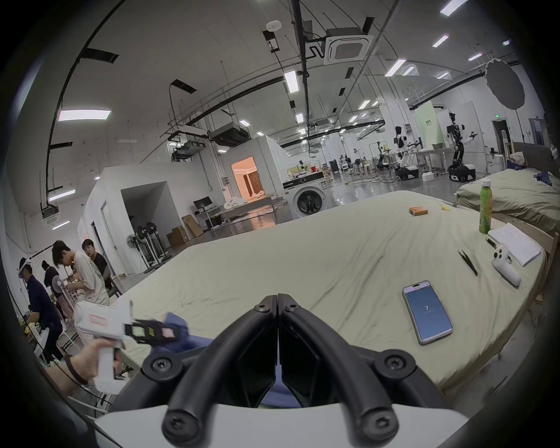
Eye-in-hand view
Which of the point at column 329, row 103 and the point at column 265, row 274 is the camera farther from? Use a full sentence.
Seen from the camera, of the point at column 329, row 103 and the point at column 265, row 274 the further one is the point at column 329, row 103.
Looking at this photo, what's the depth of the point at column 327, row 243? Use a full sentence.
From where the picture was taken, the point at column 327, row 243 is about 2.2 ft away.
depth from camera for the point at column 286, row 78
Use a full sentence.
The distance between the lens and the point at column 286, row 78 is 10.3 ft.
